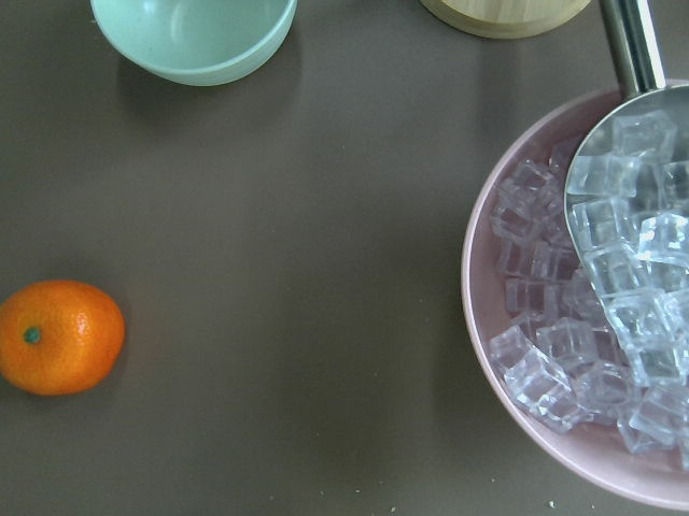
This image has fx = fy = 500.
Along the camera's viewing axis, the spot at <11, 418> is 0.34 m out.
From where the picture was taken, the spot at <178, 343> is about 0.34 m away.
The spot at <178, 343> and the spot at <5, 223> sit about 0.16 m from each other.
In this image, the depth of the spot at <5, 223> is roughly 0.36 m.
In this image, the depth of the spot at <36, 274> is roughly 0.35 m.
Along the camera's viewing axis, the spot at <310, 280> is 0.34 m out.
